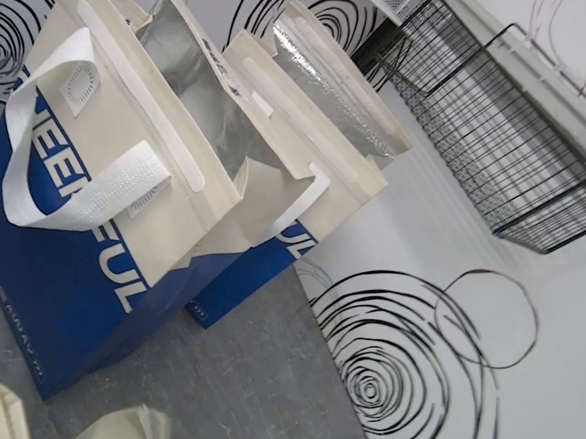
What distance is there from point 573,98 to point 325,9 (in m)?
0.335

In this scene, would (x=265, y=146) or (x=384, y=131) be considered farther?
(x=384, y=131)

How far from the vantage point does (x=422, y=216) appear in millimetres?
763

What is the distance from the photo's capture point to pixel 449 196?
74.6 cm

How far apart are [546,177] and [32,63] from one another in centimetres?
59.7

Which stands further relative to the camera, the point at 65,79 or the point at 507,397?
the point at 507,397

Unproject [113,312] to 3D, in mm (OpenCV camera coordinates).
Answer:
(-122, 60, 280)

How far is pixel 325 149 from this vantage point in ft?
1.484

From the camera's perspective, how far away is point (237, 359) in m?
0.570

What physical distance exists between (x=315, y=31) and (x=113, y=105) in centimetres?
28.5

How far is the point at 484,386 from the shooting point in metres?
0.670

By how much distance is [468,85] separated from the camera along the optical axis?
71.2 cm

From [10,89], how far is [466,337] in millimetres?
727

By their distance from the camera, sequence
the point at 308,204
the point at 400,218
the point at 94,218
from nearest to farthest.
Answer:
1. the point at 94,218
2. the point at 308,204
3. the point at 400,218

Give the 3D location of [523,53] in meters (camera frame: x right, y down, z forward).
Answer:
(0.270, -0.192, 0.666)

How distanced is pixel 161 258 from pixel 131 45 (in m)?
0.127

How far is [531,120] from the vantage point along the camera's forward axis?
65.3 cm

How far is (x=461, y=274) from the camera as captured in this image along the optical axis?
715 millimetres

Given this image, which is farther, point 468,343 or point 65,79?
point 468,343

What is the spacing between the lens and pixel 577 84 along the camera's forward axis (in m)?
0.677

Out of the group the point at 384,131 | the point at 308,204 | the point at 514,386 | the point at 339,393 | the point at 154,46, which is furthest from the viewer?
the point at 339,393

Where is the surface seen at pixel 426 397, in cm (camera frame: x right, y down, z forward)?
(17.7, 23.9, 70.2)

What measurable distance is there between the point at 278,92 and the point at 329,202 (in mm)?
112
